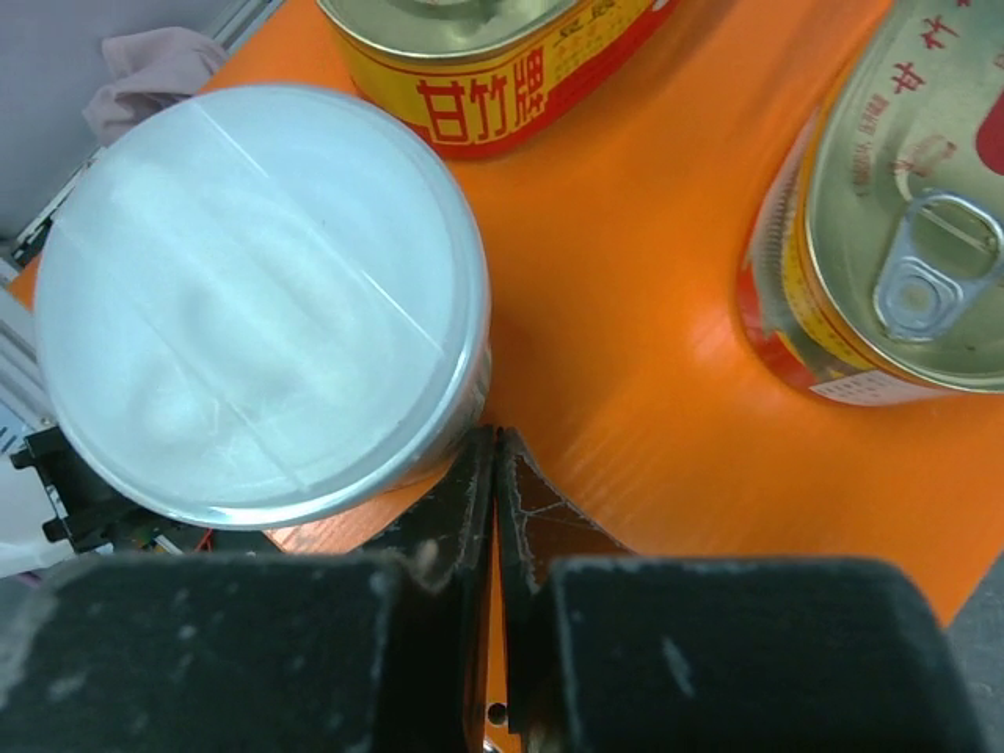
A grasp on the lid near (262, 297) requires a jaw opening of about 7 centimeters.
By my estimate, the pink cloth near (159, 66) is 52 centimeters from the camera.
The direct distance between the lid near (262, 297) and the pink cloth near (159, 66) works out to 56 centimeters.
Looking through the camera, the lid near (262, 297) is about 9 centimeters away.
